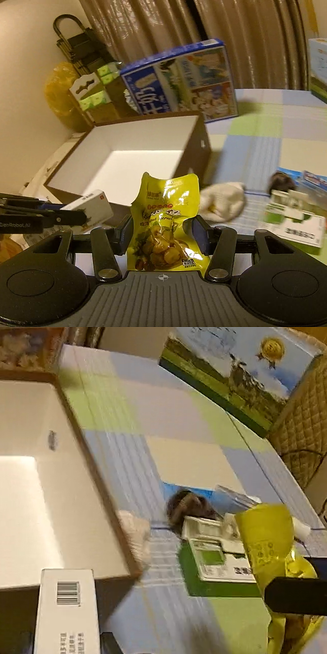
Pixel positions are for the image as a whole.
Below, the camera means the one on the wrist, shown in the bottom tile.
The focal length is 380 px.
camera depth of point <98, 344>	1586 mm
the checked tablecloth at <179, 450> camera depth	582 mm
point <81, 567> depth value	308 mm
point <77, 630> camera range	117 mm
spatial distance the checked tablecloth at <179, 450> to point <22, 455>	247 mm
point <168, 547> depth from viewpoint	431 mm
